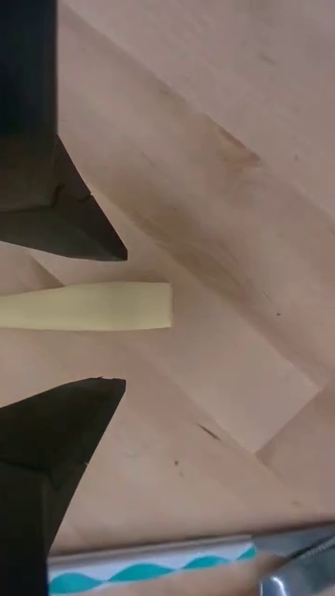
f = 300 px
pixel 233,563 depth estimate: 132 mm
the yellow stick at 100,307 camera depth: 131 mm
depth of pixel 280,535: 126 mm
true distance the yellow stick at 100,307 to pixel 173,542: 113 mm
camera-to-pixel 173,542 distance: 136 mm
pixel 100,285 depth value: 131 mm
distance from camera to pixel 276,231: 117 mm
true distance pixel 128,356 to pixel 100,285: 33 mm
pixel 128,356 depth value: 133 mm
